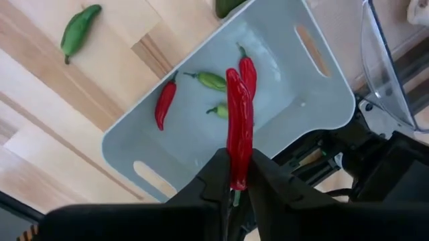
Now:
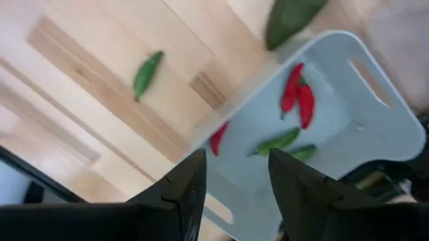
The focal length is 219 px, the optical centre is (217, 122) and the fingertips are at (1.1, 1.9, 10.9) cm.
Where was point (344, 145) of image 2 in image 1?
[288, 120]
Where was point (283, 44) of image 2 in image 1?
[231, 10]
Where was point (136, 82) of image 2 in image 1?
[65, 38]
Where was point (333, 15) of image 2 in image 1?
out of view
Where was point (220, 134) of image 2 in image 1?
[166, 104]
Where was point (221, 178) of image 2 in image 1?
[158, 148]
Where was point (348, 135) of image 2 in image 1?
[292, 111]
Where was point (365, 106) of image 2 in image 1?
[307, 80]
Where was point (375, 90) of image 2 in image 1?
[316, 61]
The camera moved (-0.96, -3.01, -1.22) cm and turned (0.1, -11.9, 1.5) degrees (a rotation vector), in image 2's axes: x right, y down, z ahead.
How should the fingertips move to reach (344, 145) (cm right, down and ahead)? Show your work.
In image 1: (288, 120)
Lens distortion: small
Corrected for the turn = (288, 120) rotated by (-0.1, 11.9, -1.5) degrees = (343, 118)
Parallax in y = 118 - 145 = -27 px
Pixels from centre = 118 - 122 = -4 px
Depth = (focal length * move down - pixels from centre * move ahead) / parallax = (219 * (-3.01) - (-4) * (-1.22)) / (-27) = (-659.19 - 4.88) / (-27) = -664.07 / (-27) = 24.6 cm
Right of the camera ~ 14.5 cm
Down from the camera ~ 2.6 cm
Offset = (right, down, depth) - fingertips = (14.5, 2.6, 24.6) - (1.1, 1.9, 10.9) = (13.4, 0.7, 13.7) cm
Between the fingers? no
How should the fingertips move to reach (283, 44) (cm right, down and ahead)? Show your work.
In image 1: (231, 10)
Lens distortion: small
Corrected for the turn = (231, 10) rotated by (-0.1, 11.9, -1.5) degrees = (275, 6)
Parallax in y = 6 - 44 = -38 px
Pixels from centre = 6 - 122 = -116 px
Depth = (focal length * move down - pixels from centre * move ahead) / parallax = (219 * (-3.01) - (-116) * (-1.22)) / (-38) = (-659.19 - 141.52) / (-38) = -800.71 / (-38) = 21.1 cm
Right of the camera = (x - centre x) * depth / focal length = (283 - 217) * 21.1 / 219 = 6.4 cm
Down from the camera = (y - centre y) * depth / focal length = (44 - 122) * 21.1 / 219 = -7.5 cm
Offset = (right, down, depth) - fingertips = (6.4, -7.5, 21.1) - (1.1, 1.9, 10.9) = (5.3, -9.4, 10.2) cm
Between the fingers? no
